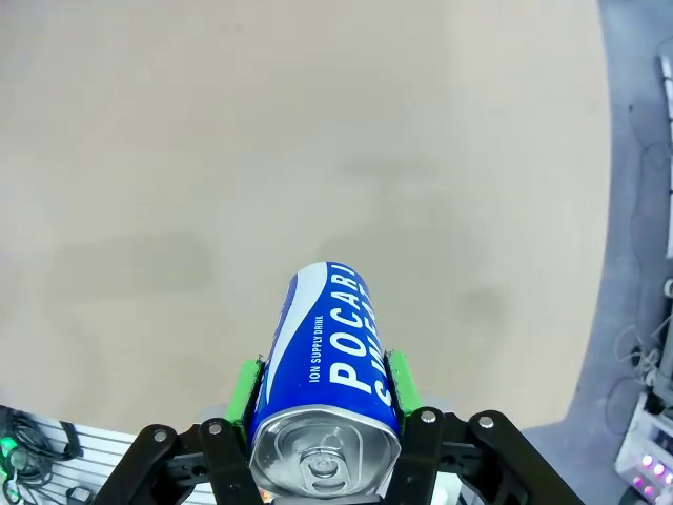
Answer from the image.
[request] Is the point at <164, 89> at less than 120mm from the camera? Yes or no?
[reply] No.
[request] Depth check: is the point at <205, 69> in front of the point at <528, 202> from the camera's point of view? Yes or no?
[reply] Yes.
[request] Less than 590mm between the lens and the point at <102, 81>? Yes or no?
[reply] Yes.
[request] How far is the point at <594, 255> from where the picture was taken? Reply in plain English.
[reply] Somewhere near 367mm.
